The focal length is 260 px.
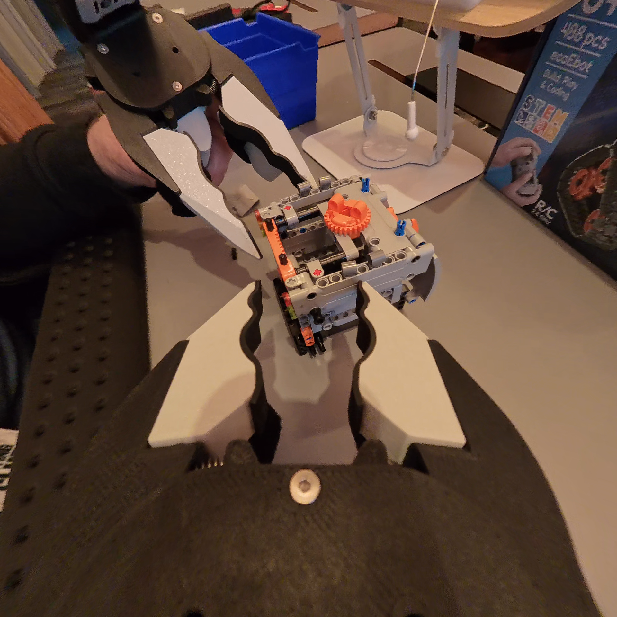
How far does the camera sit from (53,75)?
3.287 meters

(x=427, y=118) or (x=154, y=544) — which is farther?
(x=427, y=118)

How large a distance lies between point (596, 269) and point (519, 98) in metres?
0.179

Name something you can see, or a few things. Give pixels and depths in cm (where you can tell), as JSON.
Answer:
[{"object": "black perforated mat", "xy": [76, 317], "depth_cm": 24.9}, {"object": "model", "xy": [344, 257], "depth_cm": 15.0}, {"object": "black pin", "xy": [234, 254]}, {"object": "blue bin", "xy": [277, 67], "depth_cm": 36.2}]

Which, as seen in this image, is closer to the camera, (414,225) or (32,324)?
(414,225)

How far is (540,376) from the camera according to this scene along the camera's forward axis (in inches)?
7.78

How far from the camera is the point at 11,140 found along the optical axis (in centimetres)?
49.8

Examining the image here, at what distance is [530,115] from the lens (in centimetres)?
24.8

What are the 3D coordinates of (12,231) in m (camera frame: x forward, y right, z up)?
(0.275, -0.315, 0.082)

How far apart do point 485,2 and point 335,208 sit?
0.567 ft

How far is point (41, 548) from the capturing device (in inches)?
6.24

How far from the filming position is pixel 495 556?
41 millimetres

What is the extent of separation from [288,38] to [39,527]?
2.111 ft

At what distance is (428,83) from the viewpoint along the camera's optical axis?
474 mm

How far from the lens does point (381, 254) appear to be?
0.462 ft

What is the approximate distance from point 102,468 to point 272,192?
35.5 centimetres

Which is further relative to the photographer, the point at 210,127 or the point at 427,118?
the point at 427,118

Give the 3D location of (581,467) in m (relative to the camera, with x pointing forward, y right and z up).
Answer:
(0.167, 0.176, -0.102)
